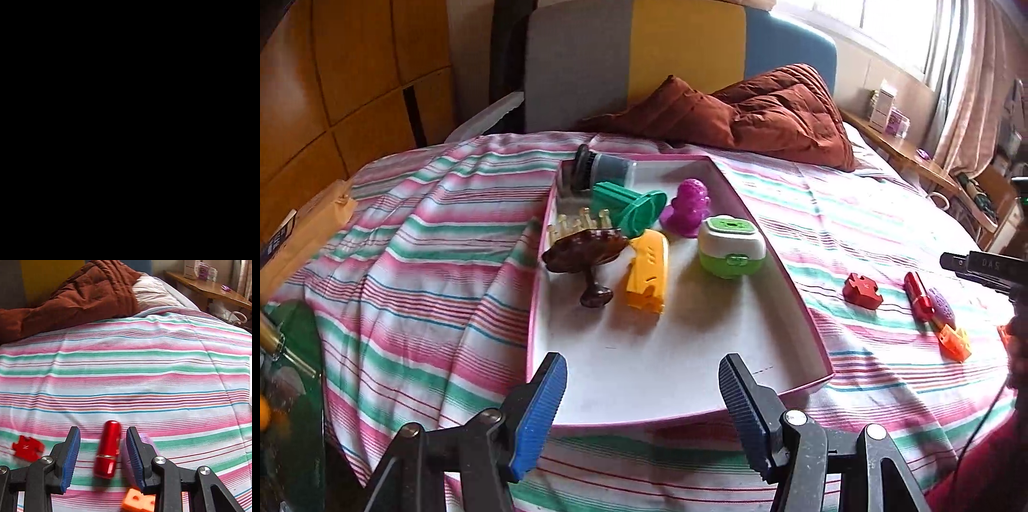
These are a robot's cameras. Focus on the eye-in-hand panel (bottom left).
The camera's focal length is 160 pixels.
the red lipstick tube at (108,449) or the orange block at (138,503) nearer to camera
the orange block

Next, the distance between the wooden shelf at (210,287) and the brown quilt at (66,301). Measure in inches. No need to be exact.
roughly 33 inches

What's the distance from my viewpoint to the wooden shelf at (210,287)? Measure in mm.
roughly 580 millimeters

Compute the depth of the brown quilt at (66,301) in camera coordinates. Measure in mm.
roughly 338 millimeters

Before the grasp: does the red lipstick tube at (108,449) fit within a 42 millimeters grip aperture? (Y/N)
Y

